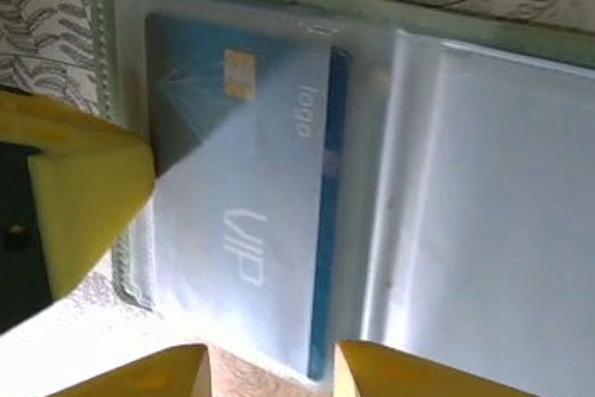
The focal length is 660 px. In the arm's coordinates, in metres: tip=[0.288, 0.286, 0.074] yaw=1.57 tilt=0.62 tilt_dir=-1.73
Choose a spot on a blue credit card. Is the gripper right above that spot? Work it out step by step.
Blue credit card: at (247, 105)
Where the gripper would land: (418, 225)
Gap right in the picture ≈ -0.041 m
Gap up in the picture ≈ 0.019 m
Picture right, in the arm's axes = (cos(yaw), sin(yaw)) = (cos(1.57), sin(1.57)) = (0.001, 1.000)
Picture up, in the arm's axes = (-sin(yaw), cos(yaw)) = (-1.000, 0.001)
Move = gap right * picture right + gap up * picture up = -0.041 * (0.001, 1.000) + 0.019 * (-1.000, 0.001) = (-0.019, -0.041) m
Goal = tip + move = (0.288, 0.286) + (-0.019, -0.041) = (0.269, 0.245) m
Length of the move = sqrt((-0.019)^2 + (-0.041)^2) = 0.045 m
Lined up (within 0.02 m)? 0.045 >= 0.02, so no
